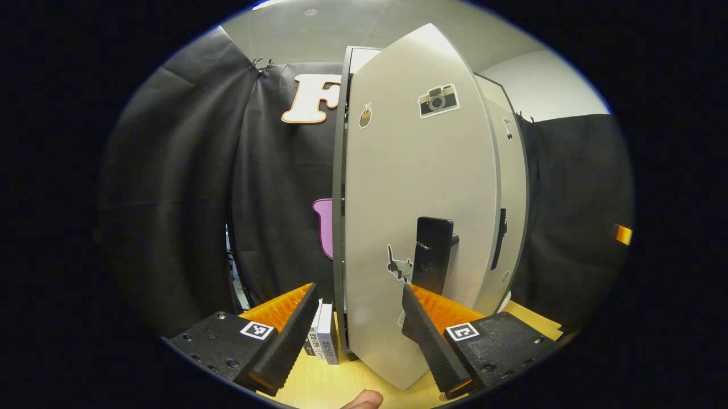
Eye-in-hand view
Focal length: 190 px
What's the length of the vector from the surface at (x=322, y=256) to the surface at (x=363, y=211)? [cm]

Straight line: 49 centimeters.

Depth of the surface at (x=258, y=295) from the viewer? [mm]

Looks like 596 millimeters.

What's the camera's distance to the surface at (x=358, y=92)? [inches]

The surface at (x=358, y=92) sits about 11 inches away.

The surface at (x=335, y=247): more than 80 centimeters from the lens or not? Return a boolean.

false

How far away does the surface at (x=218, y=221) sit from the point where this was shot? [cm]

That's 46 centimeters.

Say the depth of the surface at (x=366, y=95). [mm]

It's roughly 255 millimeters from the lens.

